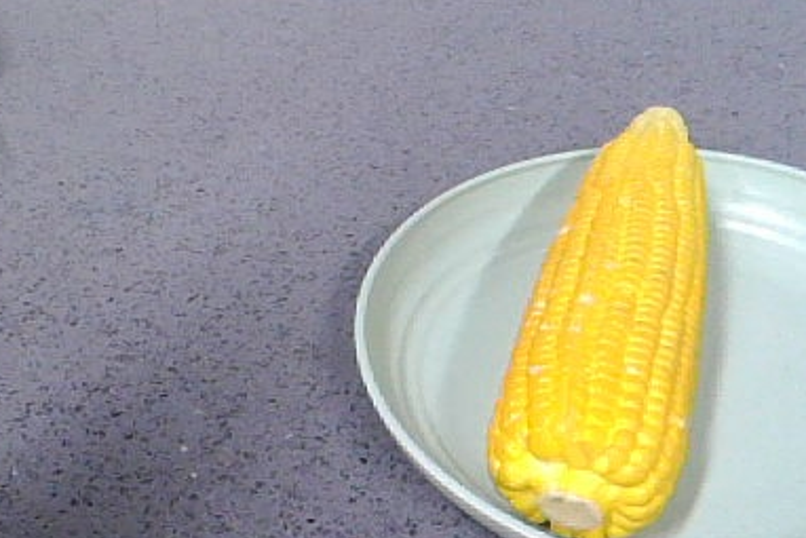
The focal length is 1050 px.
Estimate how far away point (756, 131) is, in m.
0.450
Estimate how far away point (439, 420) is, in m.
0.319
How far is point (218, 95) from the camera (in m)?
0.470
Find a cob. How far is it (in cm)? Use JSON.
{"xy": [589, 423], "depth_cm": 27.1}
